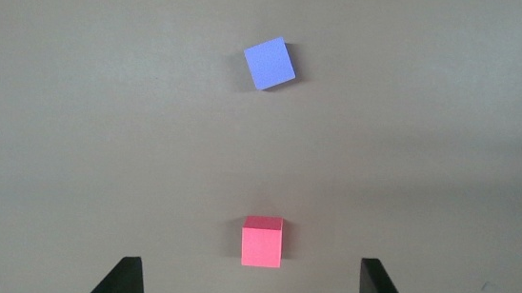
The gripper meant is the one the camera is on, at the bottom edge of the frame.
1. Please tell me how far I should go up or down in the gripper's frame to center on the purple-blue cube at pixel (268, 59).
0.146 metres up
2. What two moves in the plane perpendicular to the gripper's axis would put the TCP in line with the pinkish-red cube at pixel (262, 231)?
0.009 metres left, 0.115 metres down
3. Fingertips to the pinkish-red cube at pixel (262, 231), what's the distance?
0.416 metres
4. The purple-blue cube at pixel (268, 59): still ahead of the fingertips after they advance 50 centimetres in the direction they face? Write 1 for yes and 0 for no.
0
